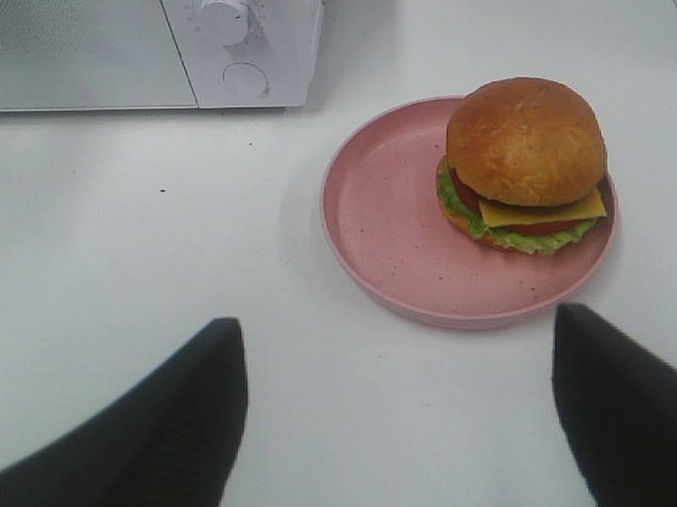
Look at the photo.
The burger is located 276 millimeters from the end effector's fingertips.
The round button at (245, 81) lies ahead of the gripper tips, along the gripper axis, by 398 millimeters.
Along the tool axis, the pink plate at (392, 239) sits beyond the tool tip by 307 millimeters.
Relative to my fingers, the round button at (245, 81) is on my left.
